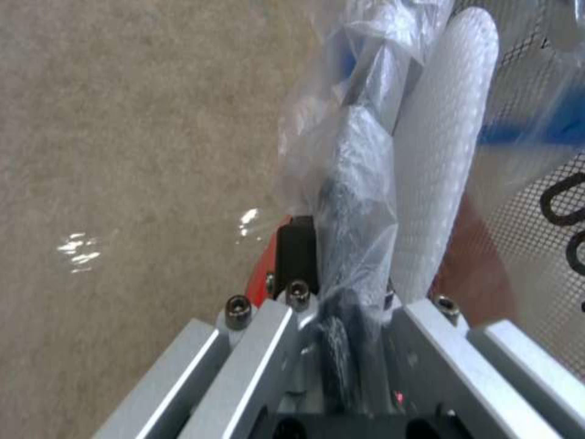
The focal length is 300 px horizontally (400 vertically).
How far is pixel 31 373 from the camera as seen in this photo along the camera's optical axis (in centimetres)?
32.8

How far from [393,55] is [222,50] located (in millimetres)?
523

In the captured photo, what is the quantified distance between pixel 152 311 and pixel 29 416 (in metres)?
0.138

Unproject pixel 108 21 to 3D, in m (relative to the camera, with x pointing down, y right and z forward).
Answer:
(-0.265, -0.328, 0.528)

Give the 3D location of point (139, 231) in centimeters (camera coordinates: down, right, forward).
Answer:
(1.4, -21.3, 41.4)

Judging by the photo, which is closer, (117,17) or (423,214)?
(423,214)

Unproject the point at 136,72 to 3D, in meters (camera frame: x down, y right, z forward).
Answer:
(-0.188, -0.267, 0.506)

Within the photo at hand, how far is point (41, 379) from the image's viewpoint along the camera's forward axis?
0.328m

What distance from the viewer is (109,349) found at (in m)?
0.355

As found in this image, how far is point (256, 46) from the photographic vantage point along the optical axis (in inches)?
23.63

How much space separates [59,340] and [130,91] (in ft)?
0.997

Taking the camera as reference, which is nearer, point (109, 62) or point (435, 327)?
point (435, 327)

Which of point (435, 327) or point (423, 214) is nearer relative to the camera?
point (435, 327)

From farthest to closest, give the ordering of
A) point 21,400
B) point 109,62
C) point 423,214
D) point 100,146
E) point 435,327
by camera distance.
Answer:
point 109,62, point 100,146, point 21,400, point 423,214, point 435,327

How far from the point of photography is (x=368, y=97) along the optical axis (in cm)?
11.3

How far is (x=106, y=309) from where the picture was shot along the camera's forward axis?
37.0 centimetres

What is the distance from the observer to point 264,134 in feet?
1.724

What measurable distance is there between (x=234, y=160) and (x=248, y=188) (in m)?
0.046

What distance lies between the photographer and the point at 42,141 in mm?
425

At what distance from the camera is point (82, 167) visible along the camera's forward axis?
0.426 m

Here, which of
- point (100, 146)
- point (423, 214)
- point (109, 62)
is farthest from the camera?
point (109, 62)

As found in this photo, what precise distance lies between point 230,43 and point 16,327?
47.0 cm

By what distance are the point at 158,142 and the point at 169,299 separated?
0.639 ft
